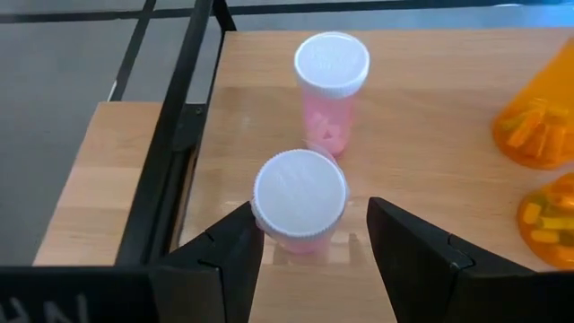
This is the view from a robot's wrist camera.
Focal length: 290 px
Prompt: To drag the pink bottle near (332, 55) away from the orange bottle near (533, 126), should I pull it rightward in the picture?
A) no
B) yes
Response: A) no

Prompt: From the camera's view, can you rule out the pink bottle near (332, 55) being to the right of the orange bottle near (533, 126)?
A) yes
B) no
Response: A) yes

